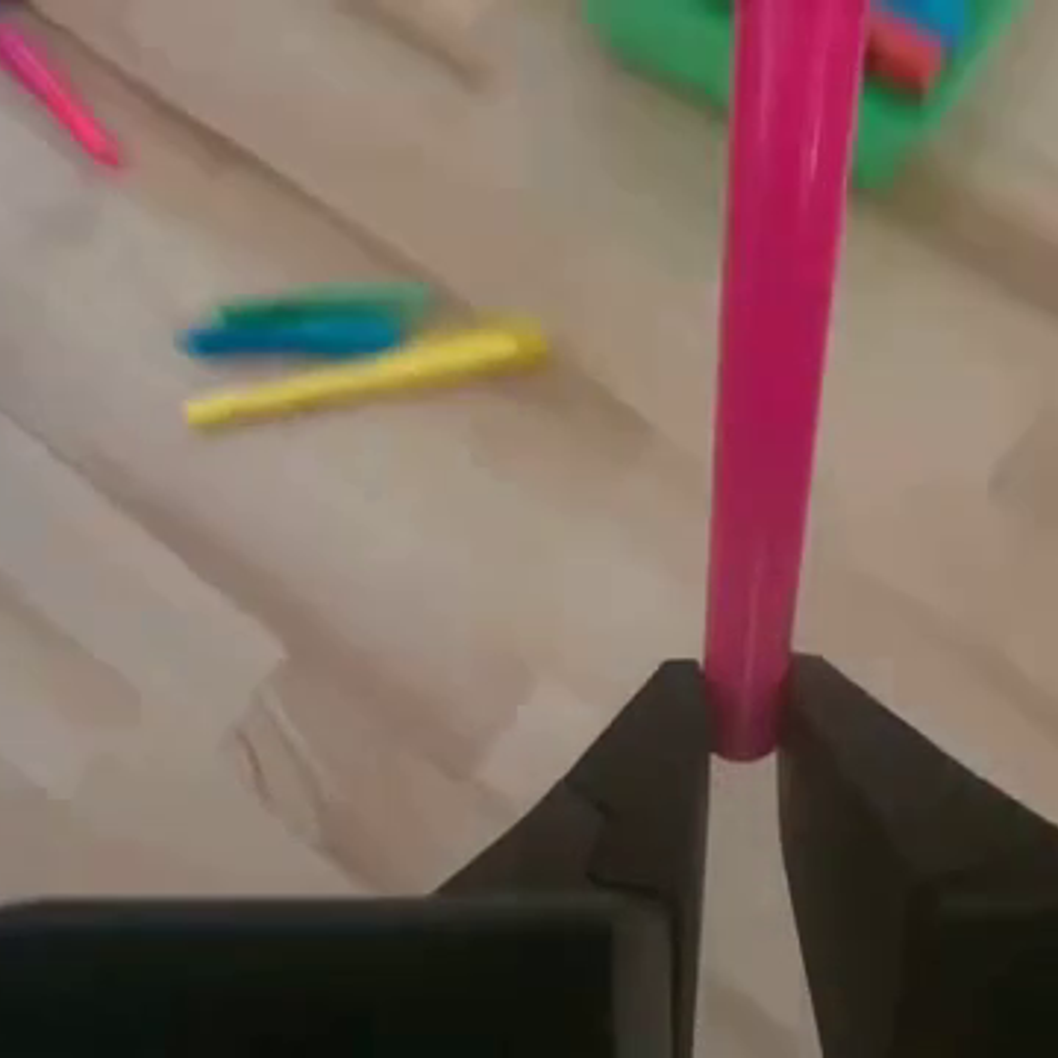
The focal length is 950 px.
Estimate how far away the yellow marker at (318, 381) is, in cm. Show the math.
Actual size ≈ 13.7 cm
Edge pixels: (187, 407), (545, 339)
Size in pixels = √((545 − 187)² + (407 − 339)²) = 364 px
Distance from the camera = focal length × actual size ÷ size in pixels = 950 × 13.7 ÷ 364 = 35.8 cm
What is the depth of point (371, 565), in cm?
34.2
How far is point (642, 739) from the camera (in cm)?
8.2
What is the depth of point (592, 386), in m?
0.347
